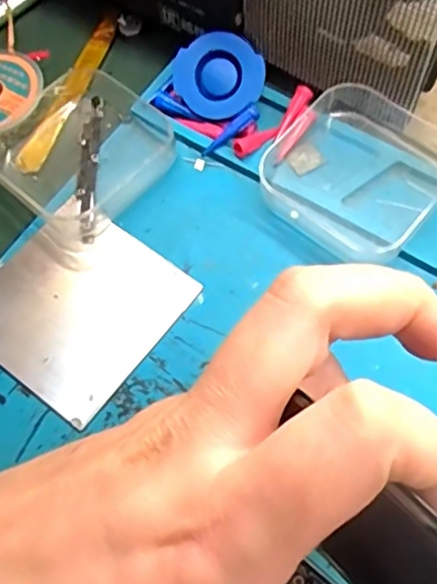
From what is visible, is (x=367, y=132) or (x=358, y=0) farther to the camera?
(x=367, y=132)

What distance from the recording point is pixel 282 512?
11.7cm

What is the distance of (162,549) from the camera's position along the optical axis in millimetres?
125

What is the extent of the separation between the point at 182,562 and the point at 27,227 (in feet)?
0.522

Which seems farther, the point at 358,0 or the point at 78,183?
the point at 78,183

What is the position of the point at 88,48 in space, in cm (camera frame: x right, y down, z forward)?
(-5.9, -11.0, 28.0)

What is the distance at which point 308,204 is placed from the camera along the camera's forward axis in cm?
23.4

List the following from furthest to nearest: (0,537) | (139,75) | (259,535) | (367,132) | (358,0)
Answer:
(139,75)
(367,132)
(358,0)
(0,537)
(259,535)

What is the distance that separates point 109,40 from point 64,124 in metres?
0.051

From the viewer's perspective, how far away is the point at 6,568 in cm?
13.4

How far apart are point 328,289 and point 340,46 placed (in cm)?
13.8

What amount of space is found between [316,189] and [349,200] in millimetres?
14

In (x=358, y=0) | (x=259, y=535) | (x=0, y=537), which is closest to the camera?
(x=259, y=535)

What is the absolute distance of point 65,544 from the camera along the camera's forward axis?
0.131 m

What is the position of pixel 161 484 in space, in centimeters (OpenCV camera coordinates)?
(-1.2, 4.1, 13.2)

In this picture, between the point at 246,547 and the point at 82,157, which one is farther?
the point at 82,157

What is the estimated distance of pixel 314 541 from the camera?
4.81 inches

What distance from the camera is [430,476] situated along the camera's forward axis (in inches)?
4.85

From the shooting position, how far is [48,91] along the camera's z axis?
0.265 m

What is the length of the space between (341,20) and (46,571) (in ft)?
0.673

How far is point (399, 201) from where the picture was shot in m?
0.236

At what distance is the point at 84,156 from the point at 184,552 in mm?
175

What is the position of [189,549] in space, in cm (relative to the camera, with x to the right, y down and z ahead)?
(-0.6, 5.2, 12.4)
